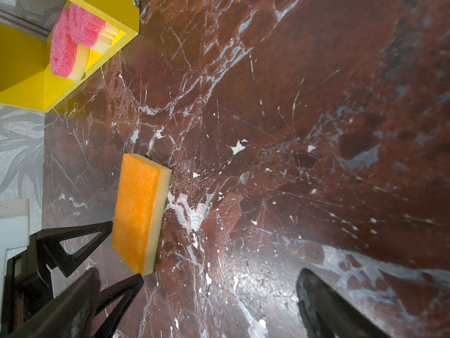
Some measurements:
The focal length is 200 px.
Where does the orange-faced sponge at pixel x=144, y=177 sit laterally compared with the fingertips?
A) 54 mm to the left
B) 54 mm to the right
A) 54 mm to the left
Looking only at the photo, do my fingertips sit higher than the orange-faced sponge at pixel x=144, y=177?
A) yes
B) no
B) no
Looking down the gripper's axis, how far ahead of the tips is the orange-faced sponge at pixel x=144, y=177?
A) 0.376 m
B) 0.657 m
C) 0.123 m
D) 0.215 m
C) 0.123 m
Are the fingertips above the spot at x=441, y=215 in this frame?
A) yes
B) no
B) no
